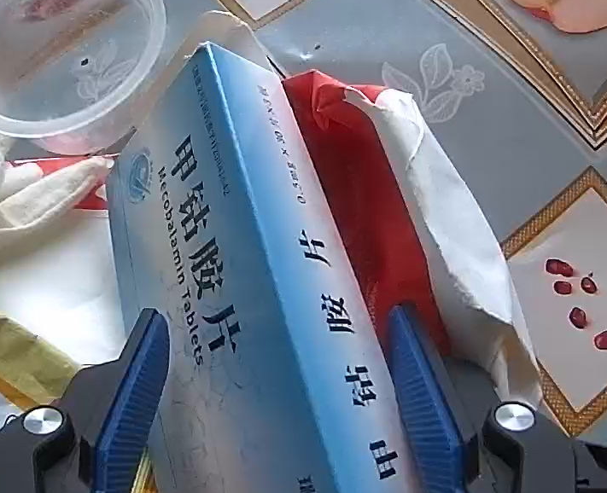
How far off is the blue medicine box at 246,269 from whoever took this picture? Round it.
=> 5 inches
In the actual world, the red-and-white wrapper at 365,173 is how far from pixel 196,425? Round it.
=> 3 inches
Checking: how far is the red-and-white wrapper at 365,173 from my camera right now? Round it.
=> 5 inches
